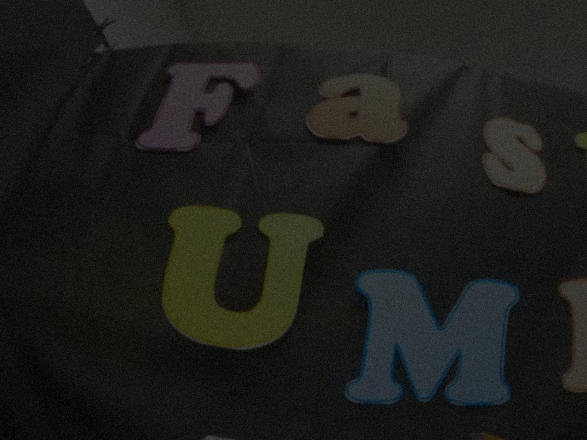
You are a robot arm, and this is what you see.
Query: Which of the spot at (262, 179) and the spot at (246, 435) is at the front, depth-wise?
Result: Of the spot at (262, 179) and the spot at (246, 435), the camera is closer to the spot at (246, 435).
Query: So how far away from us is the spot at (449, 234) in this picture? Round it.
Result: The spot at (449, 234) sits 82 cm from the camera.
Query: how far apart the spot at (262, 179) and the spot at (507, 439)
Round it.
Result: The Euclidean distance from the spot at (262, 179) to the spot at (507, 439) measures 86 cm.
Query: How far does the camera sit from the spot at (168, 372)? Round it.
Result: Along the camera's viewing axis, the spot at (168, 372) is 73 cm out.
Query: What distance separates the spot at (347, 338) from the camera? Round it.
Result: The depth of the spot at (347, 338) is 75 cm.
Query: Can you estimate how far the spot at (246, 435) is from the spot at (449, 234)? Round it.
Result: A string stretched from the spot at (449, 234) to the spot at (246, 435) would measure 65 cm.
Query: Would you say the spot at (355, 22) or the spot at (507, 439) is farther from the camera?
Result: Looking at the spot at (355, 22) and the spot at (507, 439), the one further back is the spot at (355, 22).
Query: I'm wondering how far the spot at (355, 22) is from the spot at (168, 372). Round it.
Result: The distance of the spot at (168, 372) from the spot at (355, 22) is about 248 cm.
